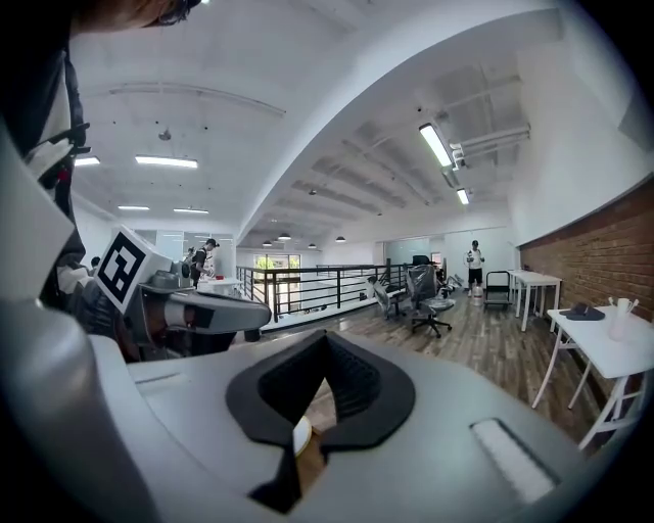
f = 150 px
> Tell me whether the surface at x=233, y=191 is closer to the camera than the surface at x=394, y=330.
no
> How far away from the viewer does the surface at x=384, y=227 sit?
Roughly 5.7m.
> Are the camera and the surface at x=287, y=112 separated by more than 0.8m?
yes
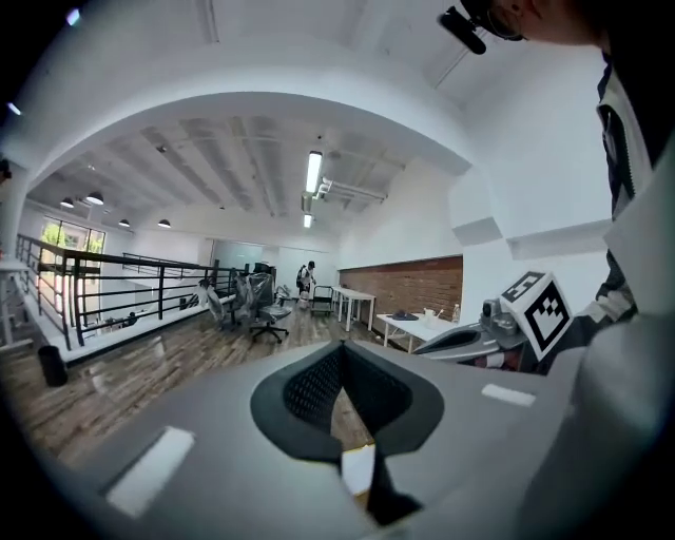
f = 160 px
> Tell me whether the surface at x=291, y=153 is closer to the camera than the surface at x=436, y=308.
no
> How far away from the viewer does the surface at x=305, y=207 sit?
Roughly 3.8m.
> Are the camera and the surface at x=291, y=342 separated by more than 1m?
yes
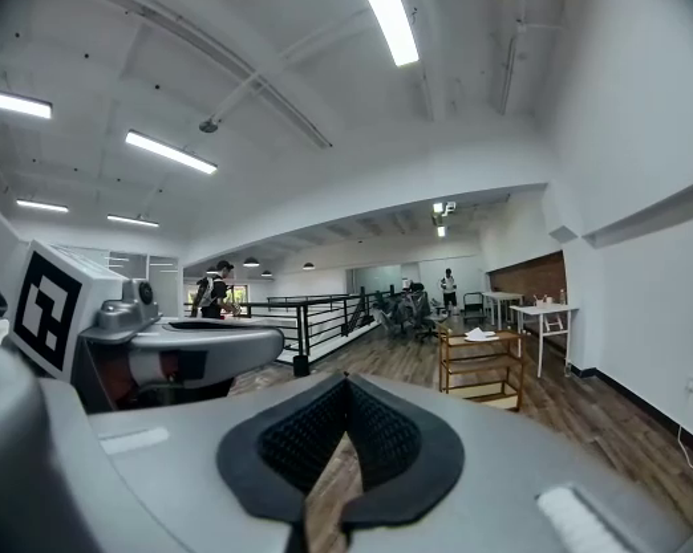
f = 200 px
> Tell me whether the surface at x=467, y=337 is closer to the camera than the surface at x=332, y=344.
yes
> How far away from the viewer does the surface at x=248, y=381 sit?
Roughly 2.3m.
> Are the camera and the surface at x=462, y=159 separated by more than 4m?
no
